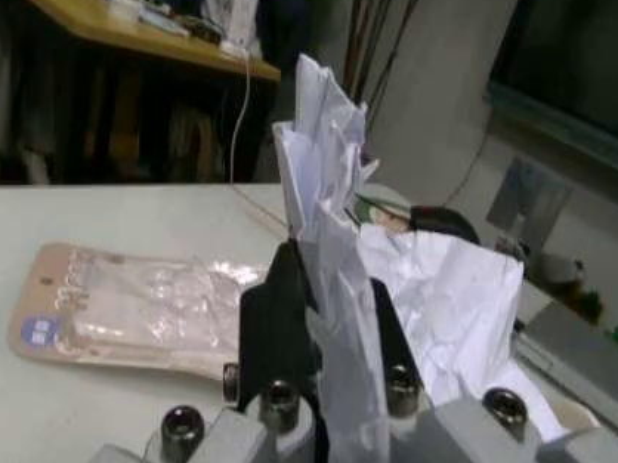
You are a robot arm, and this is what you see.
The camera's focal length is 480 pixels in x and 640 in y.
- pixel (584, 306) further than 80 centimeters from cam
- yes
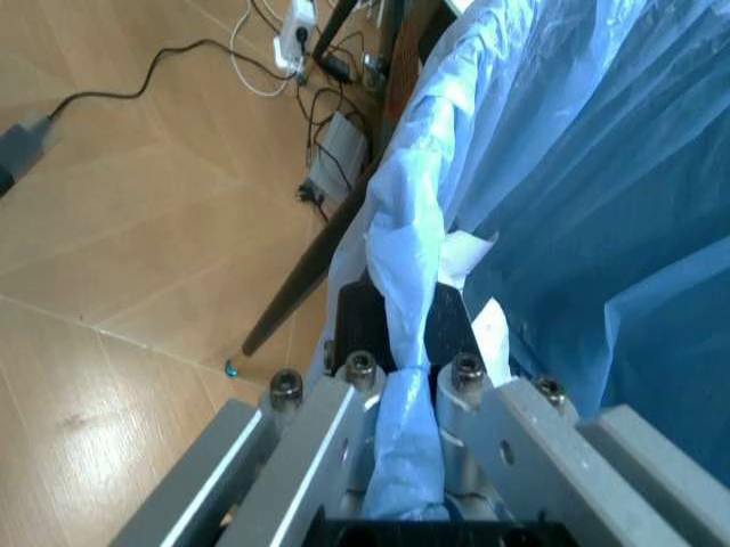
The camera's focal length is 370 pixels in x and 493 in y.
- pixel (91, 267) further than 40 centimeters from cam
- yes
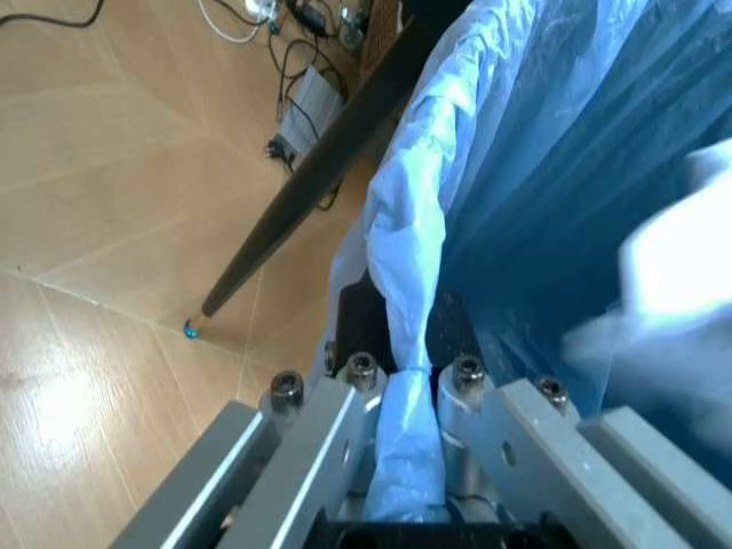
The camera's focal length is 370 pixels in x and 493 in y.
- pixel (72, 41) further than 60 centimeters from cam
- yes
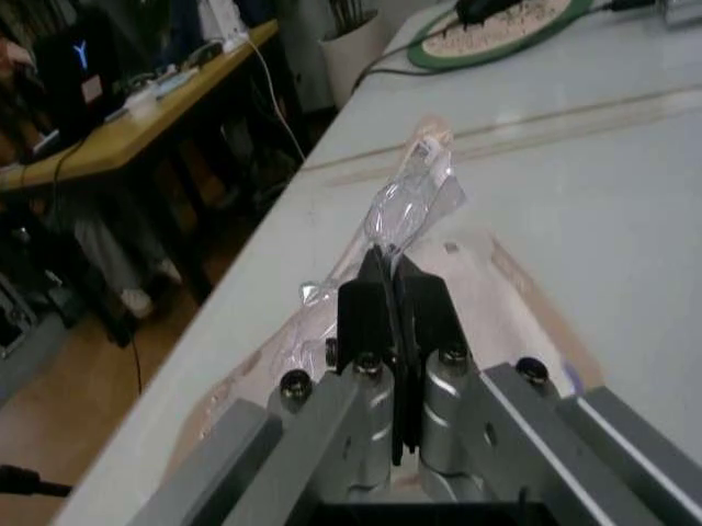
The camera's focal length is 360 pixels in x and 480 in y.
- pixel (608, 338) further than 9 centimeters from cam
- yes
